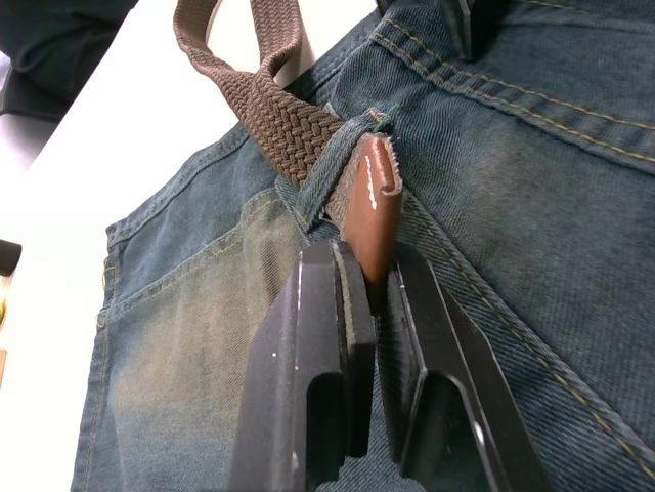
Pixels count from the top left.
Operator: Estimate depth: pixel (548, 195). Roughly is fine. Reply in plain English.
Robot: About 0.11 metres from the camera.
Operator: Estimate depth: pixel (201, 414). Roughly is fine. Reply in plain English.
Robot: About 0.17 metres from the camera.
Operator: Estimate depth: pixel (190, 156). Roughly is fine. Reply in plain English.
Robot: About 0.28 metres from the camera.
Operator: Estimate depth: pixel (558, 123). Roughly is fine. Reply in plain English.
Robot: About 0.11 metres from the camera.
